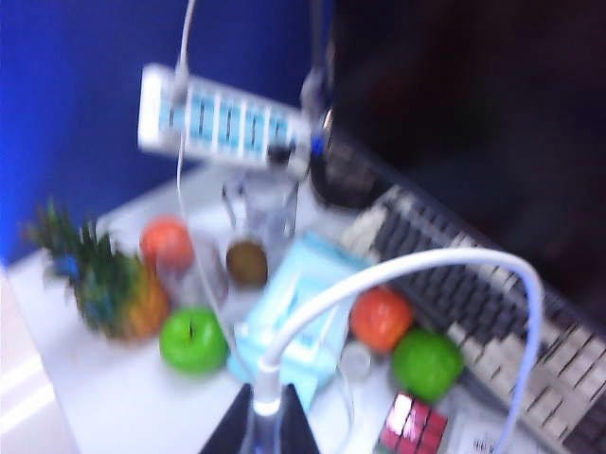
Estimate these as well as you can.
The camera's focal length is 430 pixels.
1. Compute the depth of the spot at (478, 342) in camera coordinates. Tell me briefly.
Maybe 52.1 centimetres.
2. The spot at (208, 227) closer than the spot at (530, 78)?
No.
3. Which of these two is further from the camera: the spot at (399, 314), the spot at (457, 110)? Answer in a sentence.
My answer is the spot at (399, 314).
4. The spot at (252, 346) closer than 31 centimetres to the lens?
No.
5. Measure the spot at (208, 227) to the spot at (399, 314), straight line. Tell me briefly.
Best guess: 32.8 centimetres.
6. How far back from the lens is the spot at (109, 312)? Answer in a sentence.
That's 49.4 centimetres.
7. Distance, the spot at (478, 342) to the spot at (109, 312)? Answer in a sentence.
My estimate is 43.5 centimetres.
